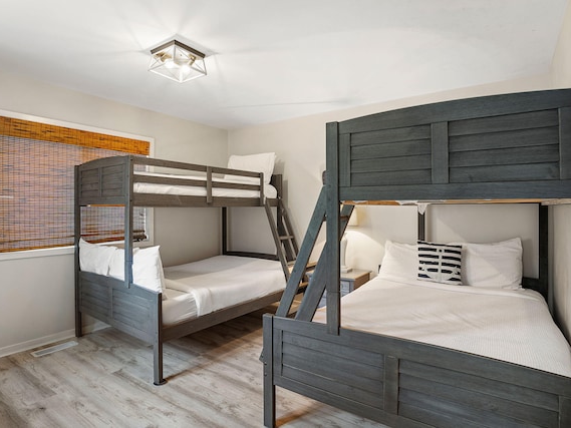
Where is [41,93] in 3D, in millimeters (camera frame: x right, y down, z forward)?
(-2237, -1105, 3155)

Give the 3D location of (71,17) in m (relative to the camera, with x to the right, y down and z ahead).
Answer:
(-1.30, -1.20, 2.09)

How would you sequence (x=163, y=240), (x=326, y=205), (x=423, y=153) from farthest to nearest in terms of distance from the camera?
(x=163, y=240) → (x=326, y=205) → (x=423, y=153)

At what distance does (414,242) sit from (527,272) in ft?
3.26

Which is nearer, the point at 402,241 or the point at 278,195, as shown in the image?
the point at 402,241

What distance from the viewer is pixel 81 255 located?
3.34 meters

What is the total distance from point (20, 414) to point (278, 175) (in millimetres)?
3310

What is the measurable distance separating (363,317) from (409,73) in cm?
215

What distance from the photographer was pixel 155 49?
247 cm

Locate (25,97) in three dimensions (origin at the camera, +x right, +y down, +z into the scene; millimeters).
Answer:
(-2313, -1036, 3062)

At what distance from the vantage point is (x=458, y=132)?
4.49 ft

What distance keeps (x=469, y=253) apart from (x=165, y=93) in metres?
3.28

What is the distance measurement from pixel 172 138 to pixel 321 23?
266 centimetres

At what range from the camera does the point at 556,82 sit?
8.24 feet

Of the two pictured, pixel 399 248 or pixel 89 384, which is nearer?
pixel 89 384

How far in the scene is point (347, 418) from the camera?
6.77 feet

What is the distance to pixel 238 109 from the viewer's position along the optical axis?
401 centimetres

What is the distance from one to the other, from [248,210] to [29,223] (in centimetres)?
252

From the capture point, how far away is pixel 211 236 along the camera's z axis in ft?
15.8

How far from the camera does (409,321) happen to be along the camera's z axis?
6.54 ft

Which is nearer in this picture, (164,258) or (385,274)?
(385,274)

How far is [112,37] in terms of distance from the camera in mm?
2325

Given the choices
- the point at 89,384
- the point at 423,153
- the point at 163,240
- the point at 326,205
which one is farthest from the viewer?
the point at 163,240
